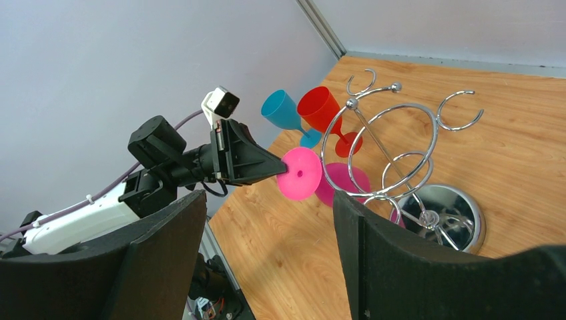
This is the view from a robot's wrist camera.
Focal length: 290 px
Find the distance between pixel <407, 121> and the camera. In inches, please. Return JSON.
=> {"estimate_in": 25.0}
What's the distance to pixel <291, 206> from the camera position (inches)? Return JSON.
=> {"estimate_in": 28.6}
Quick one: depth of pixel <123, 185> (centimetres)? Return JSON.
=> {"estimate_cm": 48.8}
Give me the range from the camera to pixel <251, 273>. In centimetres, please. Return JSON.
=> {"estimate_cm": 69.0}
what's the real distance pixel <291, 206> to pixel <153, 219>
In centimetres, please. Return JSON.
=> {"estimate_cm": 63.9}
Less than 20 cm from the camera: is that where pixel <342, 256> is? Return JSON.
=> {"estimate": true}
